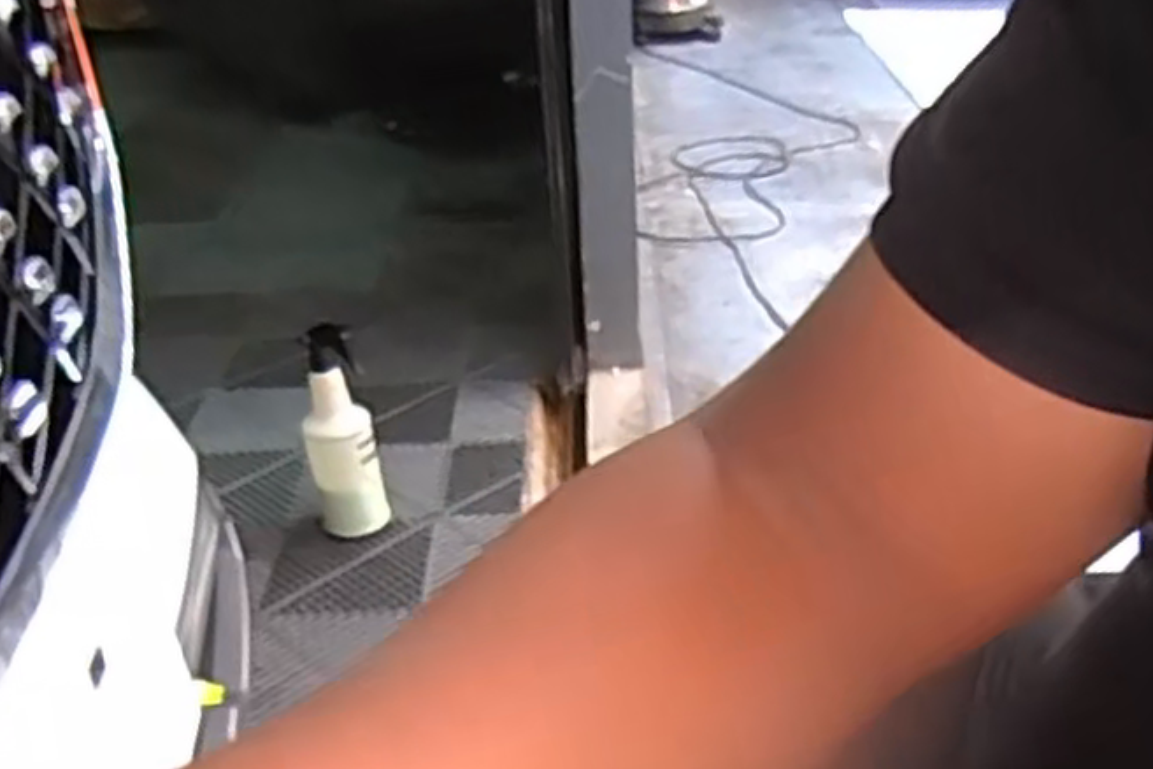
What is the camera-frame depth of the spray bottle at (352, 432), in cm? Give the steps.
Edges: (316, 326), (361, 541)
Physical span across the view ≈ 28.2 cm
Span in pixels = √((361 − 316)² + (541 − 326)²) = 220 px
Focal length ≈ 1190 px
Distance = focal length × physical span / span in pixels = 1190 × 28.2 / 220 = 152.5 cm
